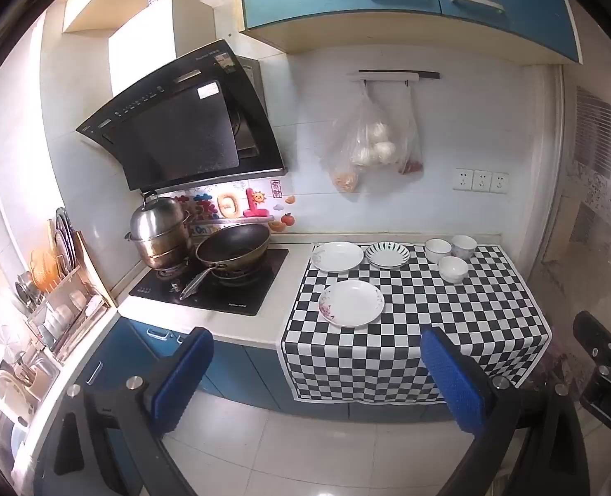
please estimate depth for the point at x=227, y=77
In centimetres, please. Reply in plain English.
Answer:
The point at x=227, y=77 lies at roughly 60.5cm from the camera.
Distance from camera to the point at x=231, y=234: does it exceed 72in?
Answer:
no
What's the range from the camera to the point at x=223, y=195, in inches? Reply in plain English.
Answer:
The depth of the point at x=223, y=195 is 46.6in.
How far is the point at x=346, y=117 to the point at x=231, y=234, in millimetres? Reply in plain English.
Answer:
Measured in 3D, the distance from the point at x=346, y=117 to the point at x=231, y=234 is 690mm.
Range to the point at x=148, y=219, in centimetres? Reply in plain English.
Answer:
The estimated depth of the point at x=148, y=219 from the camera is 94.1cm.
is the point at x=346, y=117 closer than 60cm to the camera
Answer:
no
